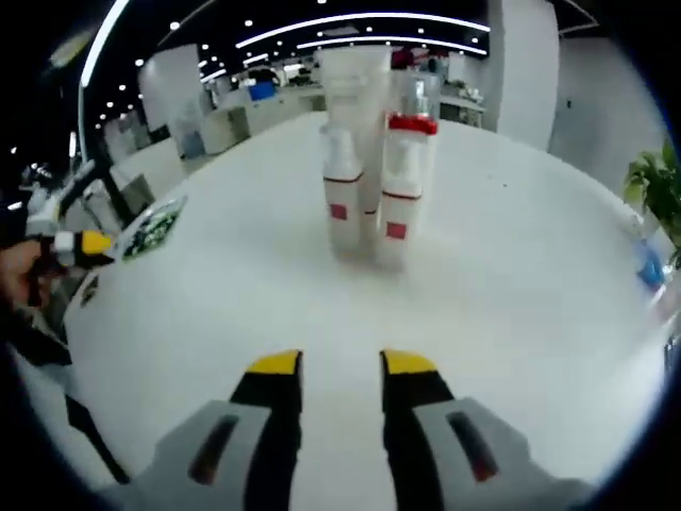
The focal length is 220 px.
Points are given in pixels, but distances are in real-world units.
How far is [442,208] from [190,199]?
1.419ft

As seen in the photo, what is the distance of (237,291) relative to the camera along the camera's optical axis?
0.193 metres

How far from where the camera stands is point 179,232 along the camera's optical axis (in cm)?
27.4

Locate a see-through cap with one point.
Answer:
(402, 190)

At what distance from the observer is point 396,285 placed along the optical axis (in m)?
0.188

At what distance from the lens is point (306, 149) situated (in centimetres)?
45.7

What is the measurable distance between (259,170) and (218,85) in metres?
5.160

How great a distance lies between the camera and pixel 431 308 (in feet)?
0.554

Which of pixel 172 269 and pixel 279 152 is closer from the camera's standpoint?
pixel 172 269

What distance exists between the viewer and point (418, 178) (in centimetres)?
13.6

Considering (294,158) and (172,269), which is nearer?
(172,269)

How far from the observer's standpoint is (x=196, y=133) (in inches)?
112.40

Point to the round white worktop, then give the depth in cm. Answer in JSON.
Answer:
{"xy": [511, 319], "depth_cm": 14.9}

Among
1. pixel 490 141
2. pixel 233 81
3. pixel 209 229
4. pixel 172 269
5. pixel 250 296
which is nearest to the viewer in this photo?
pixel 250 296

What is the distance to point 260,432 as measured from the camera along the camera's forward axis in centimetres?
4.4

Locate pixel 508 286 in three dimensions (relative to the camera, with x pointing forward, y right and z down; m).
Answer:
(0.173, 0.163, 0.033)

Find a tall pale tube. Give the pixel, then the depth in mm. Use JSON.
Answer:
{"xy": [360, 96], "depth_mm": 139}

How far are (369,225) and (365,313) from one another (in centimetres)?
9.1

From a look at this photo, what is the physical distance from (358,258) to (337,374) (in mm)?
111

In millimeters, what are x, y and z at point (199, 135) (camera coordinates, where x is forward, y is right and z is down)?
(2876, -2455, -2023)
